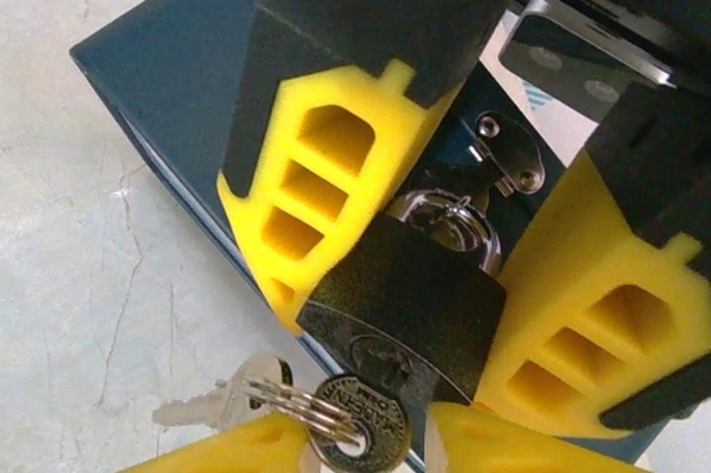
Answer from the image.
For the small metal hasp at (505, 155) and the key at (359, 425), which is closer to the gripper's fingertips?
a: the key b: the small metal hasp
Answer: a
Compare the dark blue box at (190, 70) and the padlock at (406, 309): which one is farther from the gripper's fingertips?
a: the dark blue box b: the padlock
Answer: a
